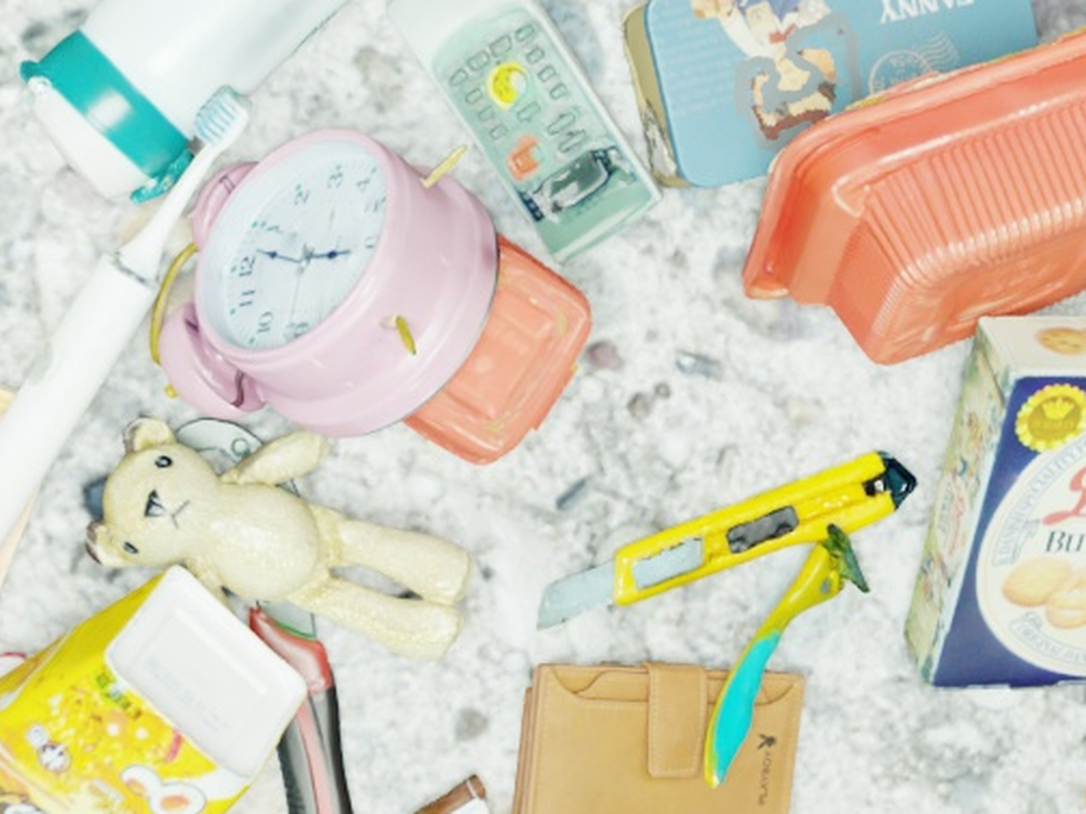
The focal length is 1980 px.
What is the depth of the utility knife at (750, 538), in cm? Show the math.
Opposite edges: (538, 619), (915, 478)
Real span parallel to the image plane ≈ 18.3 cm
Apparent span = √((915 - 538)² + (619 - 478)²) = 403 px
Distance = focal length × real span / apparent span = 1980 × 18.3 / 403 = 89.9 cm
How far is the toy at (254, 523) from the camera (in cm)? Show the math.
Opposite edges: (107, 474), (468, 584)
Real span parallel to the image plane ≈ 15.5 cm
Apparent span = √((468 - 107)² + (584 - 474)²) = 377 px
Distance = focal length × real span / apparent span = 1980 × 15.5 / 377 = 81.4 cm
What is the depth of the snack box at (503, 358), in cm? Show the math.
Opposite edges: (554, 270), (458, 457)
Real span parallel to the image plane ≈ 8.8 cm
Apparent span = √((554 - 458)² + (457 - 270)²) = 210 px
Distance = focal length × real span / apparent span = 1980 × 8.8 / 210 = 83.0 cm
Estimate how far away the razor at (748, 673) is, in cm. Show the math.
Opposite edges: (851, 547), (704, 772)
Real span parallel to the image plane ≈ 12.0 cm
Apparent span = √((851 - 704)² + (772 - 547)²) = 269 px
Distance = focal length × real span / apparent span = 1980 × 12.0 / 269 = 88.3 cm
